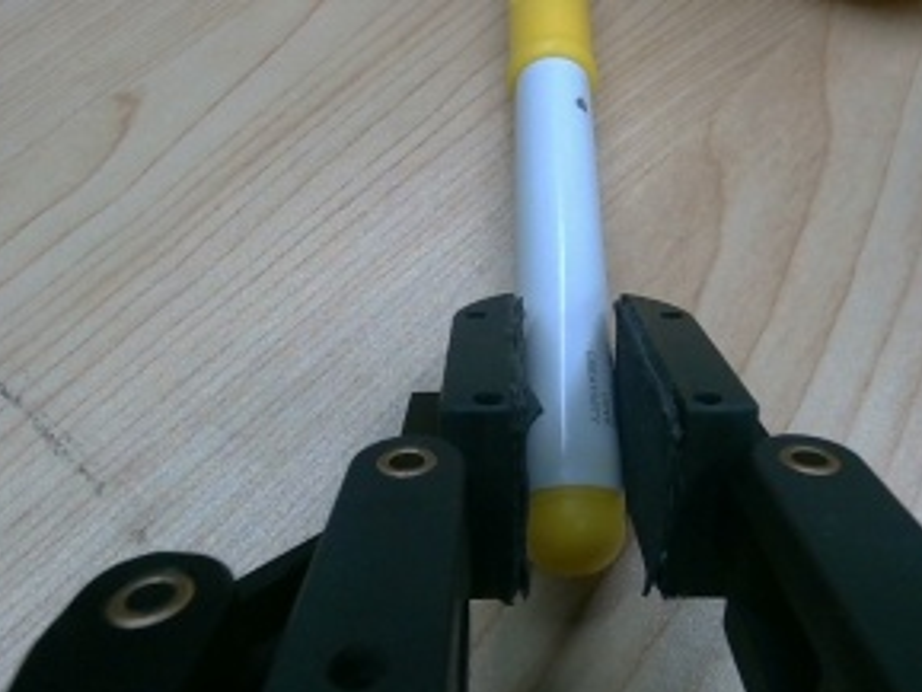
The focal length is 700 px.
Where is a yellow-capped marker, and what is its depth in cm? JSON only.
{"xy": [563, 304], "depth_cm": 10.0}
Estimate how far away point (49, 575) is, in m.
0.099
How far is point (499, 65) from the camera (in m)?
0.147
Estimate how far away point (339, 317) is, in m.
0.119
